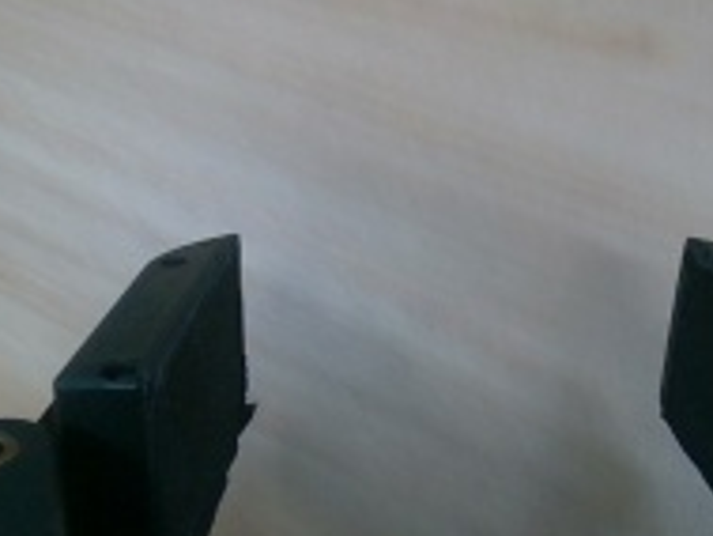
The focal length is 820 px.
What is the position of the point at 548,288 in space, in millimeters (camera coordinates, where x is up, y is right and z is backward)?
(-3, 30, -127)

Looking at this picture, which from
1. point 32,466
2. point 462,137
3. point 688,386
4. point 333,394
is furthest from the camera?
point 462,137

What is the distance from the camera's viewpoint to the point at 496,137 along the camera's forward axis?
0.140 meters

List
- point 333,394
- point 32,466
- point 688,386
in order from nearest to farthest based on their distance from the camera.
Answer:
point 32,466 → point 688,386 → point 333,394

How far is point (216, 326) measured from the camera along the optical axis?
8.8 cm

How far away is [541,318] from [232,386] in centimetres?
5.3

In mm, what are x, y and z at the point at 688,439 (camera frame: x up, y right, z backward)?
(-23, 44, -107)

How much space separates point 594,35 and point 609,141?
24 millimetres

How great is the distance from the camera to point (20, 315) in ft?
0.416

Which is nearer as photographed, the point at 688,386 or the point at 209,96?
the point at 688,386

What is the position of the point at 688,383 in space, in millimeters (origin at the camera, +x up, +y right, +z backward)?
(-13, 39, -95)

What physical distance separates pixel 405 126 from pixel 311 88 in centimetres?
1.9

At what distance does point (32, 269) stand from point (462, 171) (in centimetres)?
7.1

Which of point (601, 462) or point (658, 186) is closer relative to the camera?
point (601, 462)

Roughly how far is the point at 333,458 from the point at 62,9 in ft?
0.333

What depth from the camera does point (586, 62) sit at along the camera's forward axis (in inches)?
5.82

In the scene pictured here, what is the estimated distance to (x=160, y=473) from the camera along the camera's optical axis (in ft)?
0.227

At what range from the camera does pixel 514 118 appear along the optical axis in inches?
5.60

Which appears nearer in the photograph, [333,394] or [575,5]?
[333,394]

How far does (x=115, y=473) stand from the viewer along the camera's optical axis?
0.068 metres

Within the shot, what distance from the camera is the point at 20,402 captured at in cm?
12.0

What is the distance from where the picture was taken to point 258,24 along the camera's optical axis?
0.506 feet
